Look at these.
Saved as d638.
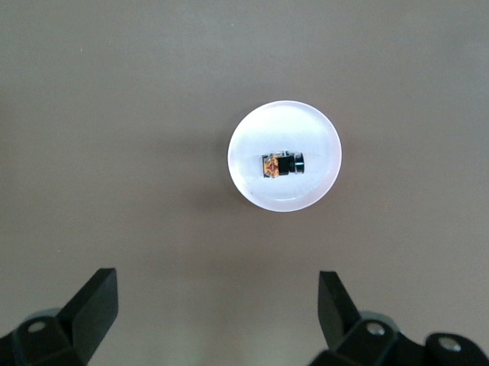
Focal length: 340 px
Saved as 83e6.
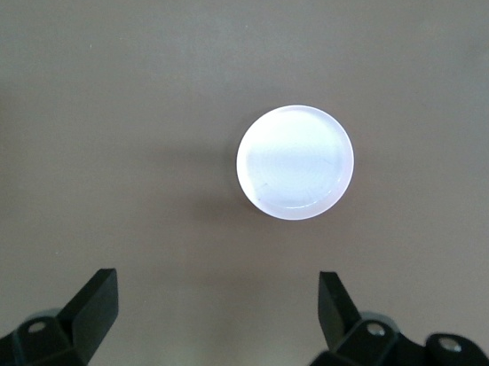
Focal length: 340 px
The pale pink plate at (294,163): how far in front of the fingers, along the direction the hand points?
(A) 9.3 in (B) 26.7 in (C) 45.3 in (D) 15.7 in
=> D
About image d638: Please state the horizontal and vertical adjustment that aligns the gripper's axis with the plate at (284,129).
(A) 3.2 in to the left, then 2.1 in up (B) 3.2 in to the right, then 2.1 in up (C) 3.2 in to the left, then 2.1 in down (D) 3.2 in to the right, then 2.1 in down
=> B
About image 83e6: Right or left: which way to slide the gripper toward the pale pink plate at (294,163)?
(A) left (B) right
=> B
